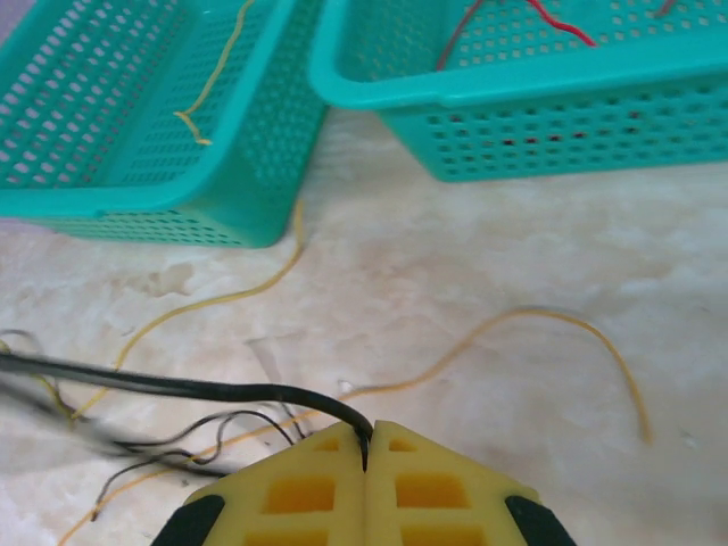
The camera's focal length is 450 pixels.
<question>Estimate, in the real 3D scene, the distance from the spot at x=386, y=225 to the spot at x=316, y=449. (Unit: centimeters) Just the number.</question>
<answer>21.0</answer>
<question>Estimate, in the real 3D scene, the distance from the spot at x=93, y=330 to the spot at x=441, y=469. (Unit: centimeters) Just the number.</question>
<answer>32.1</answer>
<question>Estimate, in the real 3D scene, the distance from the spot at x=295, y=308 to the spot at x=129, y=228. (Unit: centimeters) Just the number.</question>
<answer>12.0</answer>
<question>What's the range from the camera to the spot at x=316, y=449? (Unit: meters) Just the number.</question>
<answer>0.078</answer>
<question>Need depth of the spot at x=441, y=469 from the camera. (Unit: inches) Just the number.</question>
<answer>2.8</answer>
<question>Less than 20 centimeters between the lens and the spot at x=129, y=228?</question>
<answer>no</answer>
